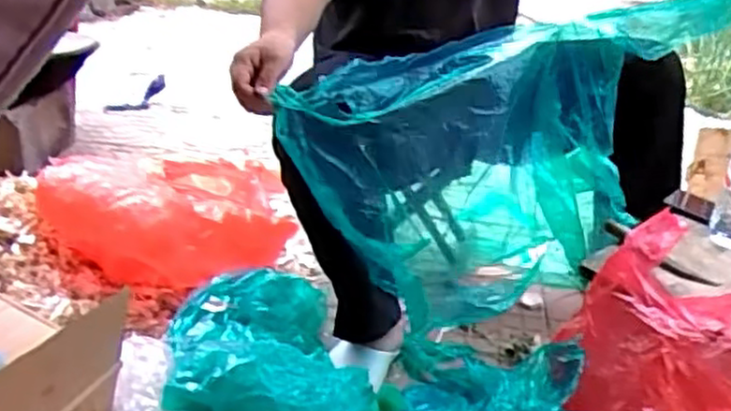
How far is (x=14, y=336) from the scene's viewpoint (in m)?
1.024

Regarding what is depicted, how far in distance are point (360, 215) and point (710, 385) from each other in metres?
0.562

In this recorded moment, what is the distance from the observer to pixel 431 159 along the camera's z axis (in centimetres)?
107.7

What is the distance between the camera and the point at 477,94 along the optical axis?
111.5cm

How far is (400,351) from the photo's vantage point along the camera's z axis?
1.404 meters

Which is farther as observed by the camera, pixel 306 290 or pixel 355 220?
pixel 306 290

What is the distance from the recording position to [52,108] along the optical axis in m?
2.242

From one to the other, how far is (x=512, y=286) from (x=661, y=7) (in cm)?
60.2

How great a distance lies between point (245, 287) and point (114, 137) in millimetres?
1383

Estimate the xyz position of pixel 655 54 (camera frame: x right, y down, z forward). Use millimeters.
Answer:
(541, -281, 1355)

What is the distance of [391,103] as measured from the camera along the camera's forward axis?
1.049 metres

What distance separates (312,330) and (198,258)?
320mm

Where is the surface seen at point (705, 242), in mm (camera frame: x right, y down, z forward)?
(614, 66, 1313)

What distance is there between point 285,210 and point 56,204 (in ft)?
2.204

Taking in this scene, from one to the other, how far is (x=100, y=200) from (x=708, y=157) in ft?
5.138

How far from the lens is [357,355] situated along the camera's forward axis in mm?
1265

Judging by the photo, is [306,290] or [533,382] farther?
[306,290]

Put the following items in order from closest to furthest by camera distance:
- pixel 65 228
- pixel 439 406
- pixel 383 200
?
pixel 383 200 < pixel 439 406 < pixel 65 228

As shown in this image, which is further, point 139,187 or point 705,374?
point 139,187

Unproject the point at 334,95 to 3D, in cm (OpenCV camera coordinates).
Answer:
(-4.2, -14.9, 99.0)

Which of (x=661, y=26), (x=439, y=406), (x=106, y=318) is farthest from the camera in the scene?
(x=661, y=26)

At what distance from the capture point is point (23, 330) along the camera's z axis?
103.5 cm

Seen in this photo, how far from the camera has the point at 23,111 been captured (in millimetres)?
2122
